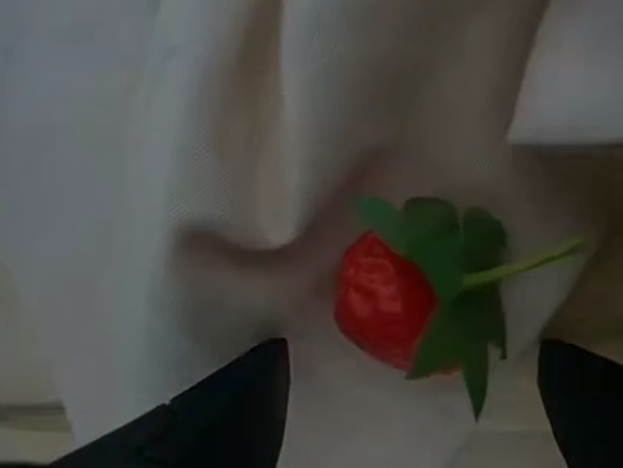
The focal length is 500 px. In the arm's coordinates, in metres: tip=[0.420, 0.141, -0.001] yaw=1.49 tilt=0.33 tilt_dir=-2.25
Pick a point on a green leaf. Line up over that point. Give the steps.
Green leaf: at (379, 215)
Spot straight below the gripper: (417, 366)
Error right in the picture ≈ -0.004 m
Error up in the picture ≈ 0.034 m
Picture right, in the arm's axes = (cos(yaw), sin(yaw)) = (cos(1.49), sin(1.49)) = (0.081, 0.997)
Picture up, in the arm's axes = (-sin(yaw), cos(yaw)) = (-0.997, 0.081)
Move = error right × picture right + error up × picture up = -0.004 × (0.081, 0.997) + 0.034 × (-0.997, 0.081) = (-0.034, -0.001) m
Target = tip + move = (0.420, 0.141) + (-0.034, -0.001) = (0.386, 0.140) m
Distance to move = √((-0.034)² + (-0.001)²) = 0.034 m
Already lined up (within 0.02 m)? 0.034 ≥ 0.02, so no
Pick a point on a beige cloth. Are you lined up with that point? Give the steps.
Beige cloth: at (162, 132)
Spot straight below the gripper: (417, 366)
Error right in the picture ≈ -0.040 m
Error up in the picture ≈ 0.048 m
Picture right, in the arm's axes = (cos(yaw), sin(yaw)) = (cos(1.49), sin(1.49)) = (0.081, 0.997)
Picture up, in the arm's axes = (-sin(yaw), cos(yaw)) = (-0.997, 0.081)
Move = error right × picture right + error up × picture up = -0.040 × (0.081, 0.997) + 0.048 × (-0.997, 0.081) = (-0.051, -0.036) m
Target = tip + move = (0.420, 0.141) + (-0.051, -0.036) = (0.369, 0.105) m
Distance to move = √((-0.051)² + (-0.036)²) = 0.062 m
Lined up (within 0.02 m)? 0.062 ≥ 0.02, so no
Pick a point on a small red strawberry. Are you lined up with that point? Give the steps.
Small red strawberry: at (418, 305)
Spot straight below the gripper: (417, 366)
Error right in the picture ≈ 0.003 m
Error up in the picture ≈ 0.019 m
Picture right, in the arm's axes = (cos(yaw), sin(yaw)) = (cos(1.49), sin(1.49)) = (0.081, 0.997)
Picture up, in the arm's axes = (-sin(yaw), cos(yaw)) = (-0.997, 0.081)
Move = error right × picture right + error up × picture up = 0.003 × (0.081, 0.997) + 0.019 × (-0.997, 0.081) = (-0.019, 0.005) m
Target = tip + move = (0.420, 0.141) + (-0.019, 0.005) = (0.401, 0.146) m
Distance to move = √((-0.019)² + 0.005²) = 0.01965 m
Lined up (within 0.02 m)? 0.01965 < 0.02, so yes
